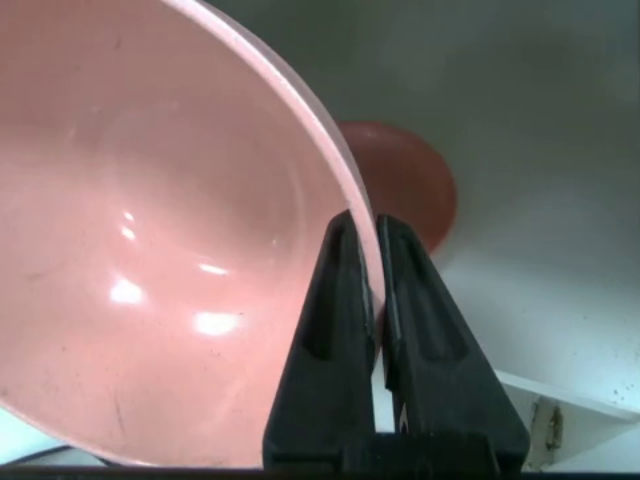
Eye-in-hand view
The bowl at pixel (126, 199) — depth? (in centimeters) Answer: 16.6 cm
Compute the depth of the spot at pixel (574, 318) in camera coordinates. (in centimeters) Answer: 28.4 cm
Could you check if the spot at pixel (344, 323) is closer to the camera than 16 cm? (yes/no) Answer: yes
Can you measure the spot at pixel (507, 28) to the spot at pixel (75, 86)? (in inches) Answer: 19.6 in
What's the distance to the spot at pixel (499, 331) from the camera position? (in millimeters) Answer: 289 mm
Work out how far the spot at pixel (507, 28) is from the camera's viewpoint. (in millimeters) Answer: 492 mm
